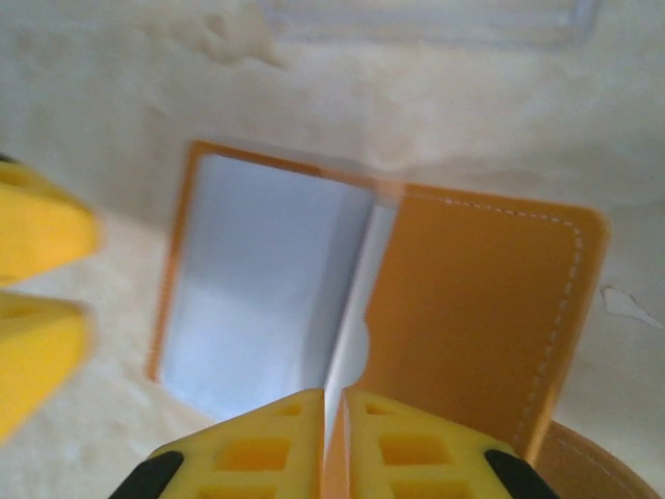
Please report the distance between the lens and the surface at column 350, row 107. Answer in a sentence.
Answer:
Relative to the camera, the surface at column 350, row 107 sits at a depth of 0.143 meters.
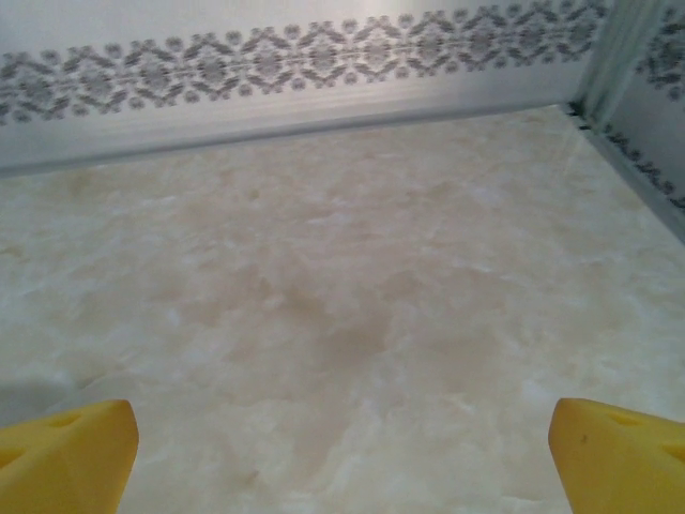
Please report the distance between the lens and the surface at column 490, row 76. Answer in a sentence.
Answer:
Relative to the camera, the surface at column 490, row 76 sits at a depth of 0.498 meters.
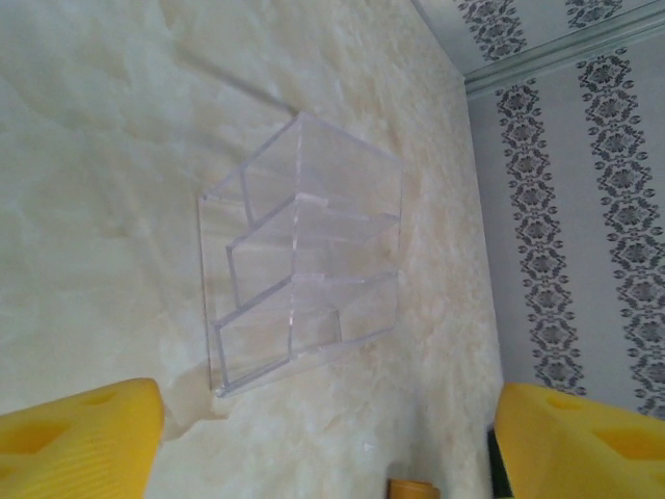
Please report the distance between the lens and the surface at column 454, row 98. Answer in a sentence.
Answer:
Relative to the camera, the surface at column 454, row 98 sits at a depth of 0.639 meters.
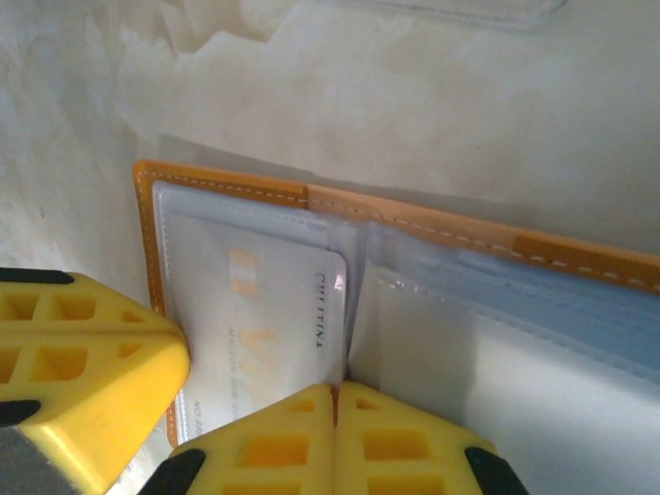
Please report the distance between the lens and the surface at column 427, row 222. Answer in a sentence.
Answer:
Relative to the camera, the surface at column 427, row 222 sits at a depth of 0.074 meters.
